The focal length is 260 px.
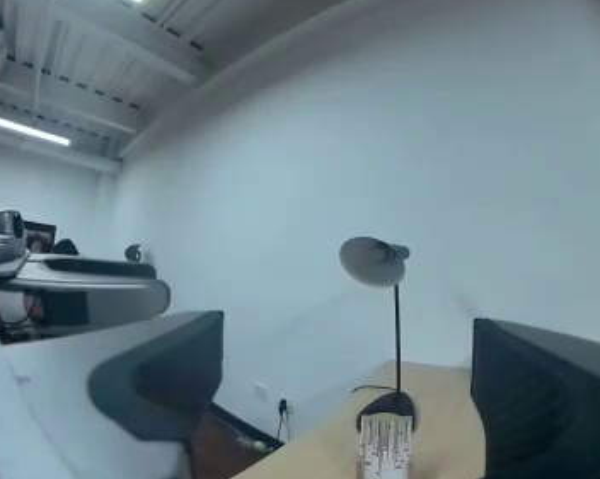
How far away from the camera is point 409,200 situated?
96.4cm

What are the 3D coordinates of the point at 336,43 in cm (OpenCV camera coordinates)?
(18.2, -114.5, 123.9)

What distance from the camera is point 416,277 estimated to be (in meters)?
0.941

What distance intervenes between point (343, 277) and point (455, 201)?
0.578 m

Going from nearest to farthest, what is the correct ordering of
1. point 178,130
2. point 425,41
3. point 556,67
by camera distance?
1. point 556,67
2. point 425,41
3. point 178,130

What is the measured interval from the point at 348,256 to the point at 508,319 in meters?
0.667

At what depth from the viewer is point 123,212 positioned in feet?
11.877

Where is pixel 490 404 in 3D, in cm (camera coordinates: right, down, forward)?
(5.8, 5.6, 6.4)

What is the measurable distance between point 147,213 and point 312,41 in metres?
2.533

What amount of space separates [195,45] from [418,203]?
2522 mm

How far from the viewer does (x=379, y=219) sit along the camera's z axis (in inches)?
41.37

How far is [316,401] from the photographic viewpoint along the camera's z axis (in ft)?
4.011

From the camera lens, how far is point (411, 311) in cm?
95.0

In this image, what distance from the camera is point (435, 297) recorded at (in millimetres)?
891

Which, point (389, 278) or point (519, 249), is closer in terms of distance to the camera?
point (389, 278)

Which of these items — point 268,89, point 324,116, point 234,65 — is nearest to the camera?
point 324,116

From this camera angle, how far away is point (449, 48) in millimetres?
827

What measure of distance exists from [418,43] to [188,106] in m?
2.339

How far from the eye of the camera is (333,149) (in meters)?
1.216

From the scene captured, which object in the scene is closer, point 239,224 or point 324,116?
point 324,116

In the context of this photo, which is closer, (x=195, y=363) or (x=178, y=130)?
(x=195, y=363)

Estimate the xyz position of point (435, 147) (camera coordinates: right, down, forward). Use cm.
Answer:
(53.8, -36.0, 89.3)

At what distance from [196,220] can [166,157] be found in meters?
1.143
